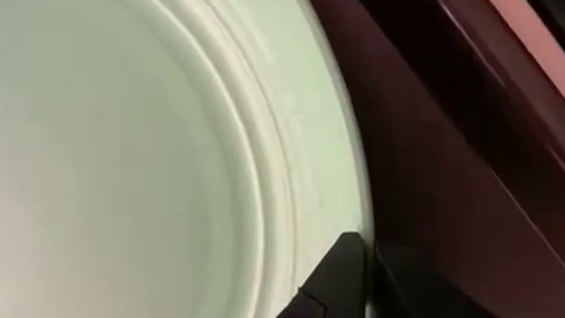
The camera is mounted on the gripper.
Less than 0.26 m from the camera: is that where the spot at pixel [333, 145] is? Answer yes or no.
yes
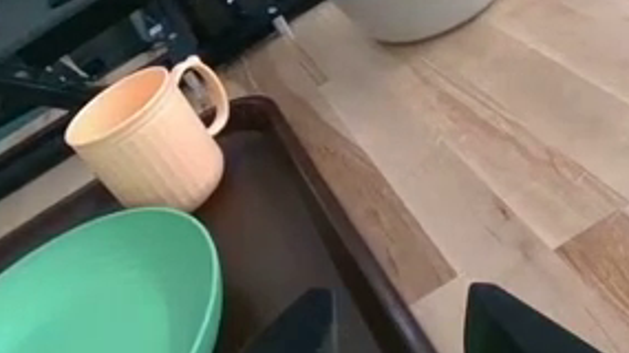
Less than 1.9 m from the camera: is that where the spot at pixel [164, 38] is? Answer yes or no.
yes
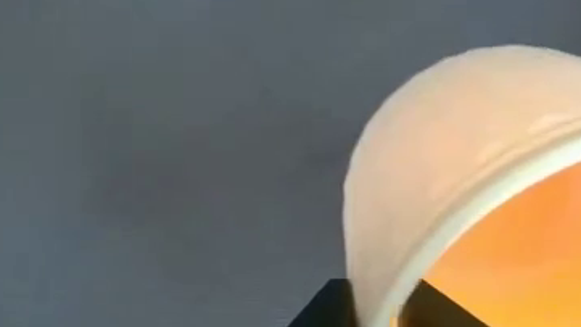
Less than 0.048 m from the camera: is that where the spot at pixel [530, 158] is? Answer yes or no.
no
